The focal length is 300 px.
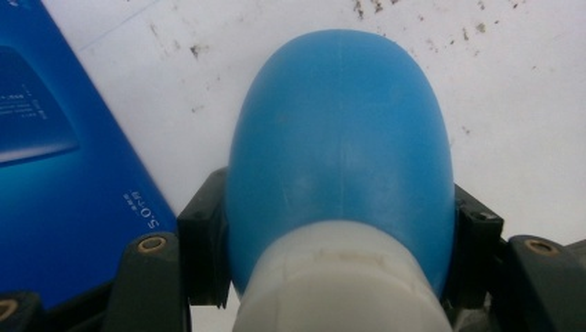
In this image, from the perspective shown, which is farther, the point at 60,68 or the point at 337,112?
the point at 60,68

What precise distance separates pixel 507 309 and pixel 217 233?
0.070 metres

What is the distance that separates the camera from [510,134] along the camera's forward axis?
0.215 m

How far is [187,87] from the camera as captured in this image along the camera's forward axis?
22.4 centimetres

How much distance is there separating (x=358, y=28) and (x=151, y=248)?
191 mm

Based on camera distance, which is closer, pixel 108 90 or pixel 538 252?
pixel 538 252

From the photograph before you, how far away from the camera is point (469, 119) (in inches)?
8.43

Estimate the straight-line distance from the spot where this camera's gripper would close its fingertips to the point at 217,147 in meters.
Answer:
0.142

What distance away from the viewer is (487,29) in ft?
0.644

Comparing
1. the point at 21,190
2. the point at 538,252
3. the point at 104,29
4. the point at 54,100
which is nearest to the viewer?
the point at 538,252

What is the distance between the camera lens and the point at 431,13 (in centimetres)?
19.6

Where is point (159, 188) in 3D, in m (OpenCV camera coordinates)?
(-0.111, 0.019, 0.249)

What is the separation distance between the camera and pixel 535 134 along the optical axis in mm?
213

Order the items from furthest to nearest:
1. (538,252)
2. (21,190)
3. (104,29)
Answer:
(104,29) → (21,190) → (538,252)

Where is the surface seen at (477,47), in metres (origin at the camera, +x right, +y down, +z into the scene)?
(0.124, -0.080, 0.200)

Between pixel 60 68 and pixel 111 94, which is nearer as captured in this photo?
pixel 60 68

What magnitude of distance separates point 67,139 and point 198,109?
0.085 metres

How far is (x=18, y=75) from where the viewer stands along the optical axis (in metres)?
0.173

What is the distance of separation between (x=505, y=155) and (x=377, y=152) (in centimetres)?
20.0

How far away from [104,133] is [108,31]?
2.93 inches

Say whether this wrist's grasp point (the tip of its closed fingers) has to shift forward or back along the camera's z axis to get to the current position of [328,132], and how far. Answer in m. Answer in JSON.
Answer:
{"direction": "back", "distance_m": 0.040}

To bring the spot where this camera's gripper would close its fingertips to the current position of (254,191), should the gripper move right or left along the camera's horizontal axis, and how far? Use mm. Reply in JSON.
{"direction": "left", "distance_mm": 19}

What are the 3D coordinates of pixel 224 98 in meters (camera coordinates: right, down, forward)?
(-0.051, -0.050, 0.224)

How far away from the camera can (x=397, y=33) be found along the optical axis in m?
0.202

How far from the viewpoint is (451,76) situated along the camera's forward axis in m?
0.207

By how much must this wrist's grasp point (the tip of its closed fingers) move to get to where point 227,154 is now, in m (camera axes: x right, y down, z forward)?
(-0.061, -0.017, 0.123)
